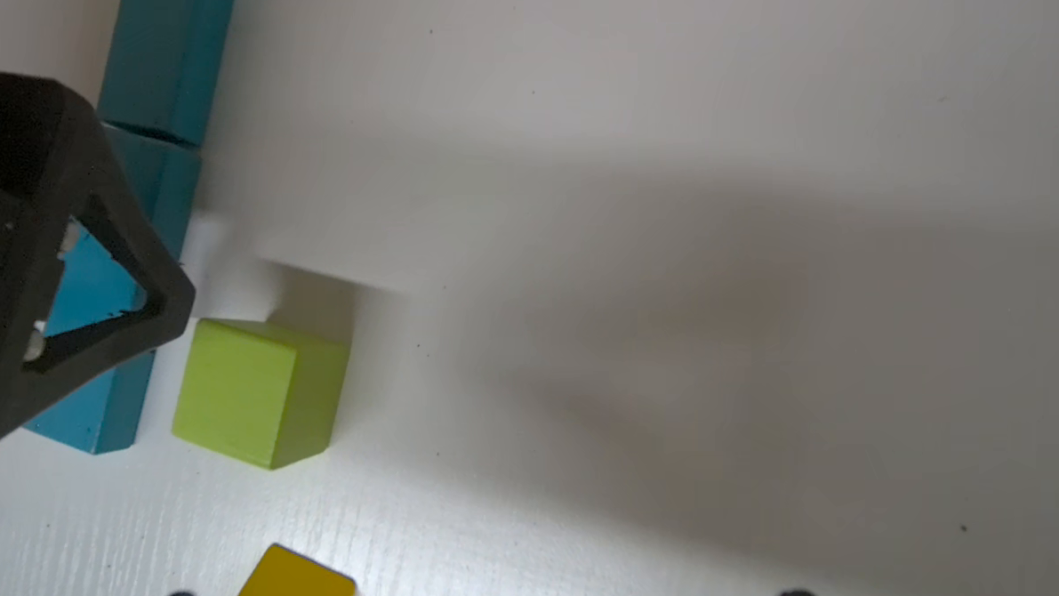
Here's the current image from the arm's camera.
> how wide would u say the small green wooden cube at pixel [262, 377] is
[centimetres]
roughly 4.1 cm
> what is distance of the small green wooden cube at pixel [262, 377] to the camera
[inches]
roughly 6.0 in
